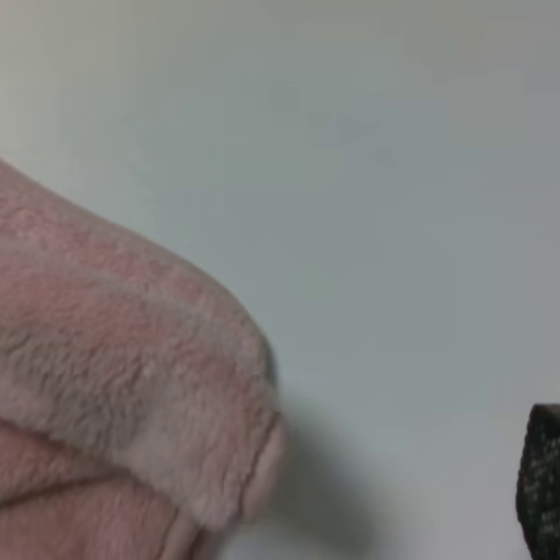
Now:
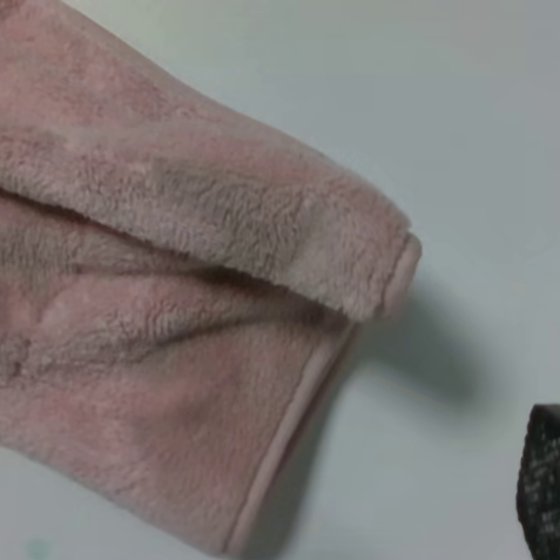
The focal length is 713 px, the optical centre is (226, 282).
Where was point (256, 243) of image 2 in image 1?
[84, 417]
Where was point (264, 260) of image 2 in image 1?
[96, 437]
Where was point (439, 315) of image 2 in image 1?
[329, 454]
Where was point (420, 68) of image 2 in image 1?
[306, 169]
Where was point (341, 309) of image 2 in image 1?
[189, 513]
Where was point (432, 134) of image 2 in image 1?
[320, 243]
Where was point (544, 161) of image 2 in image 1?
[441, 276]
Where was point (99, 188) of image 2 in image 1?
out of view
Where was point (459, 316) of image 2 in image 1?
[352, 455]
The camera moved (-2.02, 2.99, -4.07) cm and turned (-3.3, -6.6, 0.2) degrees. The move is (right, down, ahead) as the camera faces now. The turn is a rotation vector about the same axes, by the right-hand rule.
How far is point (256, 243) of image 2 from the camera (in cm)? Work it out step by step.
In image 1: (84, 417)
Lens distortion: small
Without the rotation = (84, 417) rotated by (3.3, 6.6, -0.2) degrees = (169, 373)
Parallax in y = 373 - 243 = 130 px
Pixels from centre = 373 - 282 = 91 px
Depth = (focal length × move down - pixels from centre × move ahead) / parallax = (713 × 2.99 - 91 × (-4.07)) / 130 = (2131.87 - (-370.37)) / 130 = 2502.24 / 130 = 19.2 cm
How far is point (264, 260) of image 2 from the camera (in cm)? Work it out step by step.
In image 1: (96, 437)
Lens distortion: small
Without the rotation = (96, 437) rotated by (3.3, 6.6, -0.2) degrees = (181, 393)
Parallax in y = 393 - 260 = 133 px
Pixels from centre = 393 - 282 = 111 px
Depth = (focal length × move down - pixels from centre × move ahead) / parallax = (713 × 2.99 - 111 × (-4.07)) / 133 = (2131.87 - (-451.77)) / 133 = 2583.64 / 133 = 19.4 cm
